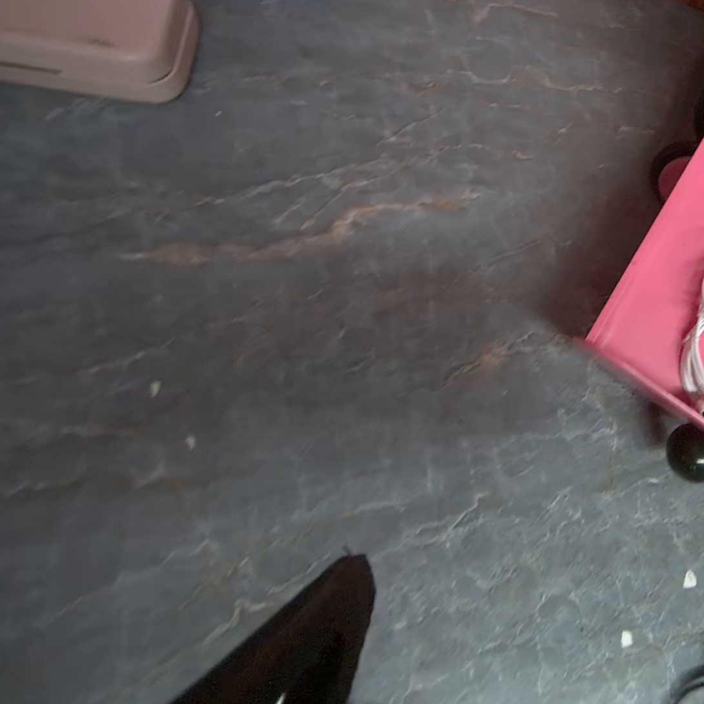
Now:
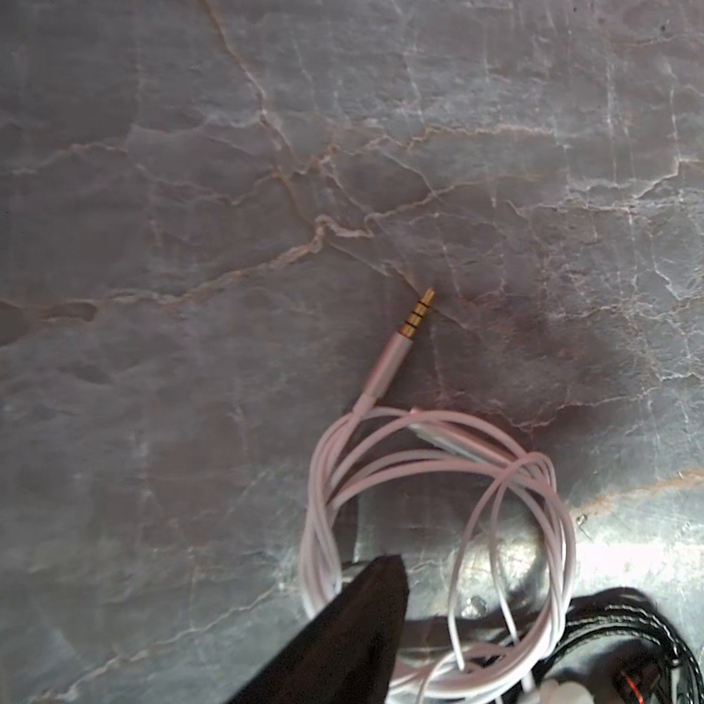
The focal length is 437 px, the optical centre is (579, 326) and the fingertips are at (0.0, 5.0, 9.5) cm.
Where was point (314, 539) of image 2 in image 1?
out of view
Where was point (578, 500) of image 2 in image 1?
out of view
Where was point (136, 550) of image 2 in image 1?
out of view
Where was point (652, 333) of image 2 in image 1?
[469, 619]
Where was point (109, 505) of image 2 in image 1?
out of view
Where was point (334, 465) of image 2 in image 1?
out of view
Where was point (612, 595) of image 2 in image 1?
out of view
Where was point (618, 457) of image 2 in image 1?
out of view
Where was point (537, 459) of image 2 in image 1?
out of view
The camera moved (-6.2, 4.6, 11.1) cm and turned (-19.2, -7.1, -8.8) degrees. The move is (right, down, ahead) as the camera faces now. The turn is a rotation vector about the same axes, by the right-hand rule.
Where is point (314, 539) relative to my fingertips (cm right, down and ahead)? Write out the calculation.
Same point in image 1: out of view, so can't triangulate
Depth ≈ 10.8 cm
Right of the camera ≈ -6.6 cm
Down from the camera ≈ 4.9 cm
From the fingertips = (right, down, depth) - fingertips = (-6.6, 4.9, 10.8) - (0.0, 5.0, 9.5) = (-6.6, -0.1, 1.3) cm
Between the fingers? no
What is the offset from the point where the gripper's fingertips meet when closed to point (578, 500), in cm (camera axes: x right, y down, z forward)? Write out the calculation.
Same point in image 1: out of view, so can't triangulate
Depth ≈ 13.6 cm
Right of the camera ≈ 0.0 cm
Down from the camera ≈ 5.1 cm
From the fingertips = (right, down, depth) - fingertips = (0.0, 5.1, 13.6) - (0.0, 5.0, 9.5) = (0.0, 0.1, 4.1) cm
Between the fingers? no
